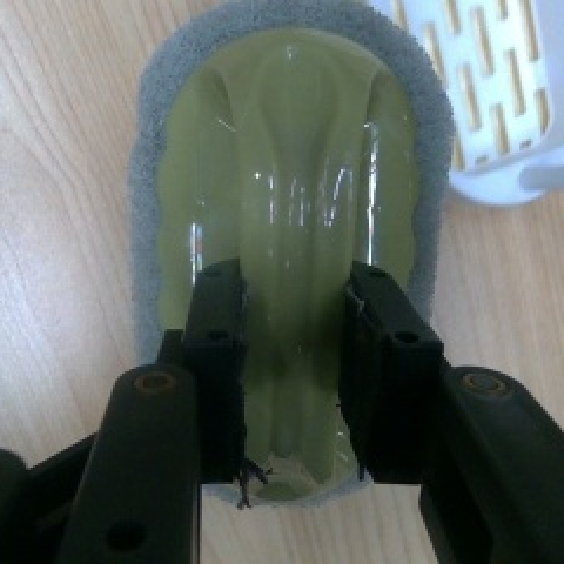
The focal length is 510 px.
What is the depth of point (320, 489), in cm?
10.3
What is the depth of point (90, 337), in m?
0.175
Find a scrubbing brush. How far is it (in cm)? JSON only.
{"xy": [290, 163], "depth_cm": 9.2}
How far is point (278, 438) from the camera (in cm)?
9.8
